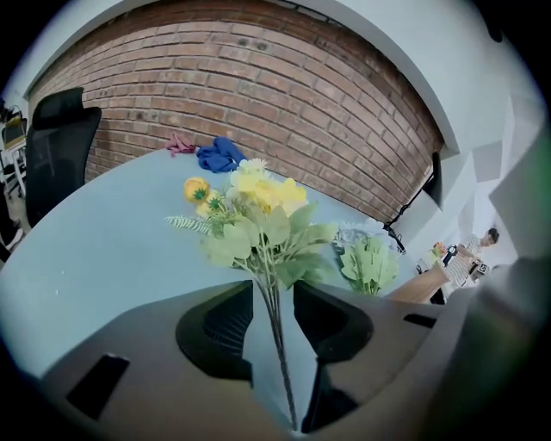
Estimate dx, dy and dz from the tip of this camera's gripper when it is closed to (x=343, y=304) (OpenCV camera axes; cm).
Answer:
(2.6, -1.1, -5.8)

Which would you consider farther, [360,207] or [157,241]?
[360,207]

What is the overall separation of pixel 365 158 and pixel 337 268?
1.760 ft

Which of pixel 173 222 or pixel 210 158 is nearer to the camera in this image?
pixel 173 222

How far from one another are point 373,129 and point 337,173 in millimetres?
256

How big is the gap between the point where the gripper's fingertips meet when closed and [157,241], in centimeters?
16.0

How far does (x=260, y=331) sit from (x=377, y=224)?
24.8 centimetres

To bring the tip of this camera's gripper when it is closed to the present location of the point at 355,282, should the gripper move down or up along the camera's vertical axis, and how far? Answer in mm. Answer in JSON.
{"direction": "down", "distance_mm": 56}

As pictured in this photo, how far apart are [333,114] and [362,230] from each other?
456 mm

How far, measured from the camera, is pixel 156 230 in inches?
5.57

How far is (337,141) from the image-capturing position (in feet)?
1.474

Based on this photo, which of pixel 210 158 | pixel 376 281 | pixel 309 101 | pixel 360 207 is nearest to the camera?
pixel 376 281

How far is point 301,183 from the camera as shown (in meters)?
0.554

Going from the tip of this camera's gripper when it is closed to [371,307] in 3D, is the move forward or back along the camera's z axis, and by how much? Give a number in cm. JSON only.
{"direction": "back", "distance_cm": 6.6}

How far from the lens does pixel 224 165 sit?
33.5 centimetres

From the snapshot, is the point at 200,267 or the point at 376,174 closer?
the point at 200,267

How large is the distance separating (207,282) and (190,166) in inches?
12.21

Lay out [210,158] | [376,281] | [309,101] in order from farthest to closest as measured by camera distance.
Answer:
[309,101], [210,158], [376,281]

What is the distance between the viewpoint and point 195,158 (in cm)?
34.6

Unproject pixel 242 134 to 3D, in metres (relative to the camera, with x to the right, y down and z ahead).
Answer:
(-0.119, -0.312, 0.434)

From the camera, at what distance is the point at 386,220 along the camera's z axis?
69.1 cm

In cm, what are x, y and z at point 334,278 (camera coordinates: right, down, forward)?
(10.1, 10.2, 19.4)

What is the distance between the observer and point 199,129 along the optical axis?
408mm

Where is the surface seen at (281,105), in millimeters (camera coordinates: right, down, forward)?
(28, -400, 377)

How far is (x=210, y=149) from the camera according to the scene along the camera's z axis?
0.345m

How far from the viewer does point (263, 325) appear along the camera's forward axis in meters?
0.121

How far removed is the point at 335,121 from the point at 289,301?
0.580 meters
